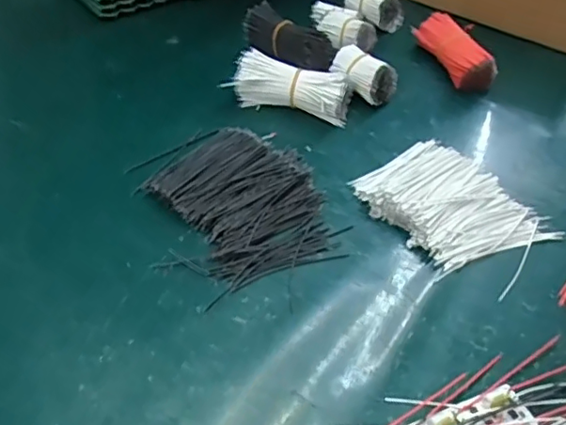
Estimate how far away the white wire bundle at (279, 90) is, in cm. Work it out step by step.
Endpoints: (220, 84), (346, 120)
Physical size ≈ 10.6 cm
Size in the image = √((346 − 220)² + (120 − 84)²) = 131 px
Focal length ≈ 580 px
Depth = focal length × physical size ÷ size in the image = 580 × 10.6 ÷ 131 = 46.9 cm
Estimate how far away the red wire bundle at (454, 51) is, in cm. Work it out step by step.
Endpoints: (428, 17), (488, 89)
Physical size ≈ 8.6 cm
Size in the image = √((488 − 428)² + (89 − 17)²) = 94 px
Depth = focal length × physical size ÷ size in the image = 580 × 8.6 ÷ 94 = 53.1 cm
